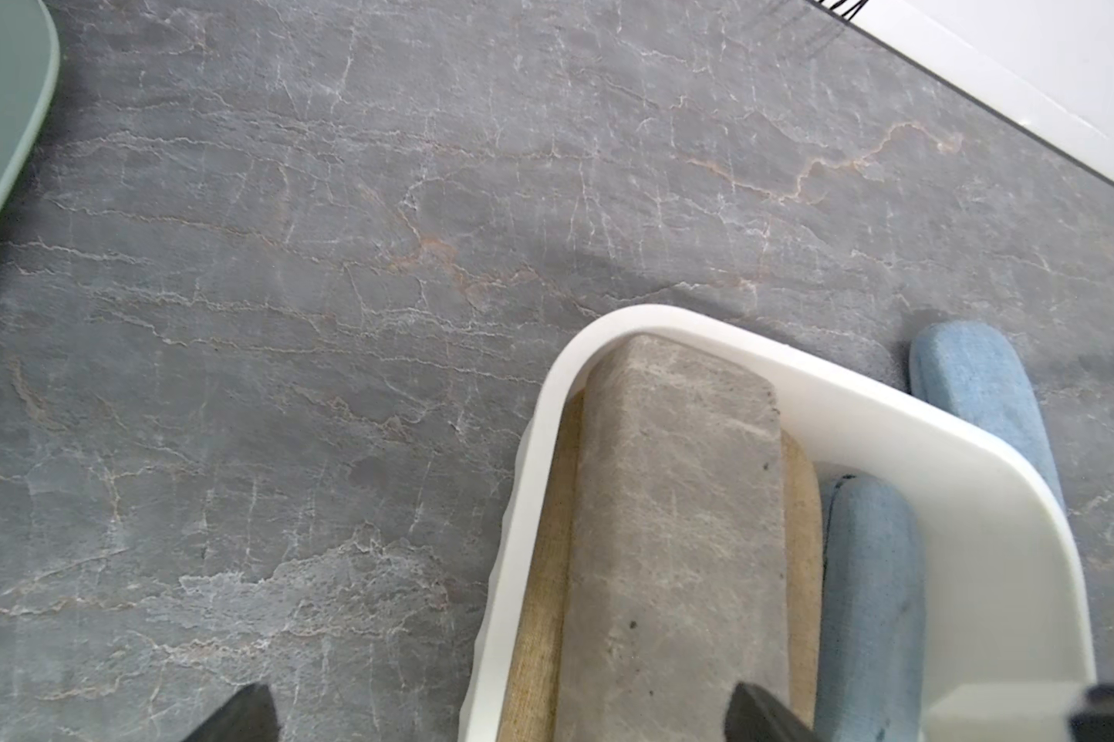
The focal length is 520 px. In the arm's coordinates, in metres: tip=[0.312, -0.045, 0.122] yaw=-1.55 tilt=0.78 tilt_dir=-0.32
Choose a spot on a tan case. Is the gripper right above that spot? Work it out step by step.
Tan case: pixel (530, 665)
Spot straight below the gripper: (413, 623)
Error right in the image: about 0.035 m
Error up in the image: about -0.010 m
Image right, in the arm's axes = (cos(yaw), sin(yaw)) = (cos(-1.55), sin(-1.55)) = (0.021, -1.000)
Image up, in the arm's axes = (-sin(yaw), cos(yaw)) = (1.000, 0.021)
Move = error right * image right + error up * image up = 0.035 * (0.021, -1.000) + (-0.010) * (1.000, 0.021) = (-0.009, -0.035) m
Target = tip + move = (0.312, -0.045) + (-0.009, -0.035) = (0.303, -0.080) m
Length of the move = sqrt((-0.009)^2 + (-0.035)^2) = 0.036 m
Lined up (within 0.02 m)? 0.036 >= 0.02, so no
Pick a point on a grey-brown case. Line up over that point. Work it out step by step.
Grey-brown case: pixel (665, 584)
Spot straight below the gripper: (413, 623)
Error right in the image: about 0.063 m
Error up in the image: about 0.016 m
Image right, in the arm's axes = (cos(yaw), sin(yaw)) = (cos(-1.55), sin(-1.55)) = (0.021, -1.000)
Image up, in the arm's axes = (-sin(yaw), cos(yaw)) = (1.000, 0.021)
Move = error right * image right + error up * image up = 0.063 * (0.021, -1.000) + 0.016 * (1.000, 0.021) = (0.017, -0.063) m
Target = tip + move = (0.312, -0.045) + (0.017, -0.063) = (0.329, -0.108) m
Length of the move = sqrt(0.017^2 + (-0.063)^2) = 0.065 m
Lined up before moving (within 0.02 m)? 0.065 >= 0.02, so no
